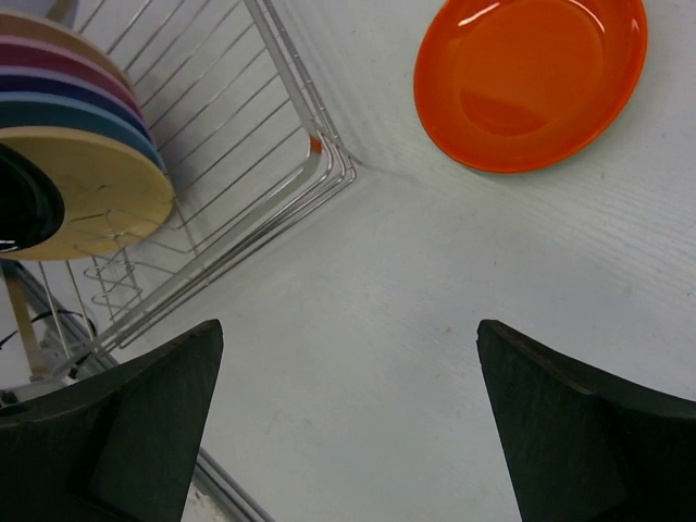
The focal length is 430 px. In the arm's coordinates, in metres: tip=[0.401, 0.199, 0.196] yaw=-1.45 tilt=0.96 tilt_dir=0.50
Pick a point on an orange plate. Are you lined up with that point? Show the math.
Orange plate: at (533, 82)
Where the gripper would land if it went straight down: (476, 299)
Gap right in the picture ≈ 0.046 m
Gap up in the picture ≈ 0.155 m
Picture right, in the arm's axes = (cos(yaw), sin(yaw)) = (cos(-1.45), sin(-1.45)) = (0.121, -0.993)
Picture up, in the arm's axes = (-sin(yaw), cos(yaw)) = (0.993, 0.121)
Move = gap right * picture right + gap up * picture up = 0.046 * (0.121, -0.993) + 0.155 * (0.993, 0.121) = (0.159, -0.027) m
Target = tip + move = (0.401, 0.199) + (0.159, -0.027) = (0.560, 0.172) m
Length of the move = sqrt(0.159^2 + (-0.027)^2) = 0.161 m
Lined up (within 0.02 m)? 0.161 >= 0.02, so no
